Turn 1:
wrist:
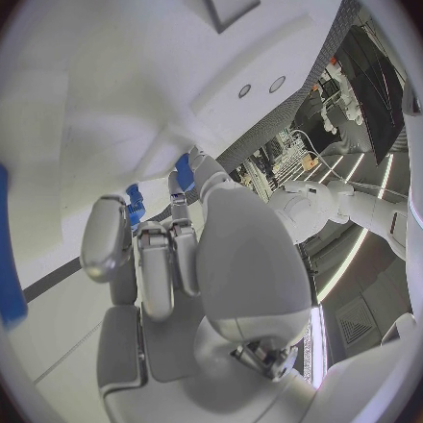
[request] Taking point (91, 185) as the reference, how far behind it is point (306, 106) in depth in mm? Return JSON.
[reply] {"estimate_mm": 1268}
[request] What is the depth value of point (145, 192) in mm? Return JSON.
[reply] {"estimate_mm": 159}
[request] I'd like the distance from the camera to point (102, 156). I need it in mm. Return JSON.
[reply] {"estimate_mm": 62}
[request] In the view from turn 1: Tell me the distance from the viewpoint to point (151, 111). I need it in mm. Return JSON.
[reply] {"estimate_mm": 64}
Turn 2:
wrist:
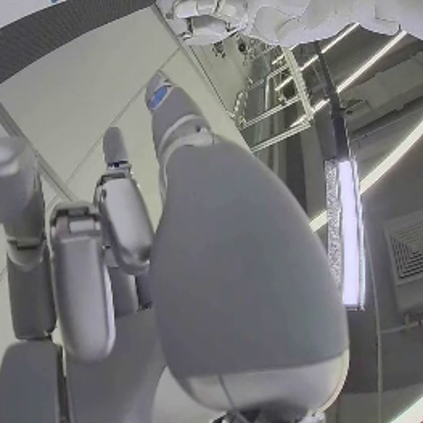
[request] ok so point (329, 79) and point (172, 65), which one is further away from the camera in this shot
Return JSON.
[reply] {"estimate": "point (172, 65)"}
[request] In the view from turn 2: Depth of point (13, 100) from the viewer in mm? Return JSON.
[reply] {"estimate_mm": 560}
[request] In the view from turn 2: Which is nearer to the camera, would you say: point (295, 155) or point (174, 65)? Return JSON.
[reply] {"estimate": "point (174, 65)"}
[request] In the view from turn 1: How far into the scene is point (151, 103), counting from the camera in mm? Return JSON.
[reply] {"estimate_mm": 59}
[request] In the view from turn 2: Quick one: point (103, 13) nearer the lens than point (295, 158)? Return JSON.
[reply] {"estimate": true}
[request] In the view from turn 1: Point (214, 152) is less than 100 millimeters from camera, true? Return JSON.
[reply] {"estimate": false}
